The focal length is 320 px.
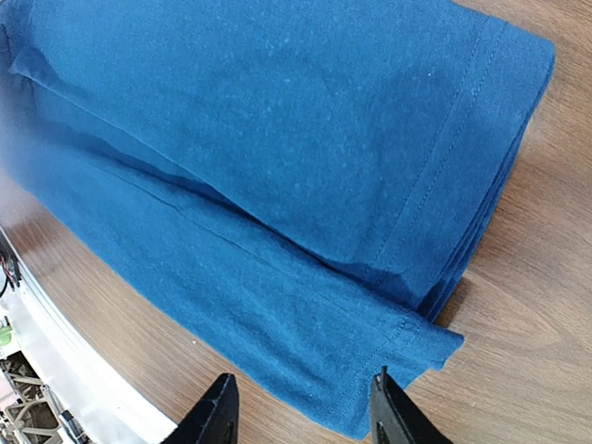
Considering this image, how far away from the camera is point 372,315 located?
0.127 m

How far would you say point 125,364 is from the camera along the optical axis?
280mm

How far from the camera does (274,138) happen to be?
13.5 cm

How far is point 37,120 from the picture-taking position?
239mm

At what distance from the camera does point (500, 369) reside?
0.121 metres

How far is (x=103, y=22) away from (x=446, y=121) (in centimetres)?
22.2

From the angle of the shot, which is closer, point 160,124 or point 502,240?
point 502,240

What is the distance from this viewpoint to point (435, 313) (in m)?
0.122

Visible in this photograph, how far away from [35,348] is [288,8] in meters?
0.829

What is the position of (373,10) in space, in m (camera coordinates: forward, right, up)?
(0.100, 0.029, 0.080)

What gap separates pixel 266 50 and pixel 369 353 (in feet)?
0.475

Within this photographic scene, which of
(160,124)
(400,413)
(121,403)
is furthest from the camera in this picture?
(121,403)

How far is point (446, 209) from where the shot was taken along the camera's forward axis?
0.110 m

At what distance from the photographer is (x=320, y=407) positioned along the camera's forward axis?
0.156m

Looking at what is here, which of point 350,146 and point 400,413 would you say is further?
point 350,146

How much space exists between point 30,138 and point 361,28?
1.132 feet

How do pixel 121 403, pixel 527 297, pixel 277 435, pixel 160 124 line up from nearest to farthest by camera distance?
pixel 527 297, pixel 160 124, pixel 277 435, pixel 121 403

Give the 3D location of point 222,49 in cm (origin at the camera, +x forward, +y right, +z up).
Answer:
(13.3, -3.5, 8.1)

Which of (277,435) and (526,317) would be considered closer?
(526,317)

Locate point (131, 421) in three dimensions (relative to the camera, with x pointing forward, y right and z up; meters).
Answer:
(0.343, -0.229, -0.277)

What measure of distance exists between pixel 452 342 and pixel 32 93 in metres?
0.406

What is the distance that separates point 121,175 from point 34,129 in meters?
0.182

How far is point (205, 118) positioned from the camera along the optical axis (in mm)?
147
